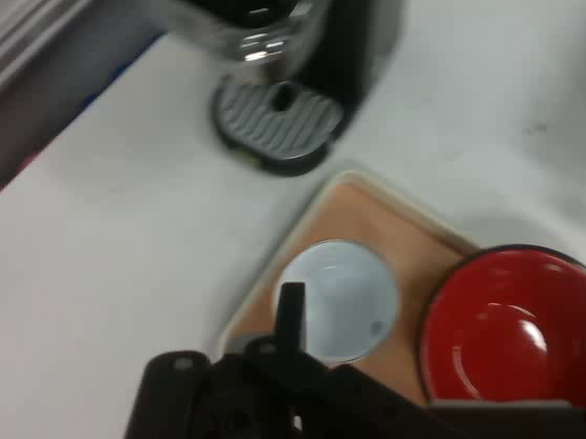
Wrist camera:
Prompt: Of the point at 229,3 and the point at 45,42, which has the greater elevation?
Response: The point at 229,3 is higher.

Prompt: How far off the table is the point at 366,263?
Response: It's 2.9 centimeters up.

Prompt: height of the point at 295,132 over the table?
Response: Its height is 3.0 centimeters.

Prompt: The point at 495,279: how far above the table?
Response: Its height is 4.2 centimeters.

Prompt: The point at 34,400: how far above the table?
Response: Its height is 0.0 centimeters.

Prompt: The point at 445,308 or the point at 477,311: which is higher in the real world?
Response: The point at 445,308 is higher.

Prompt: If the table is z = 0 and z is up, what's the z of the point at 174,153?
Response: It's 0.0 centimeters up.

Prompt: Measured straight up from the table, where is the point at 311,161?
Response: It's 1.8 centimeters up.

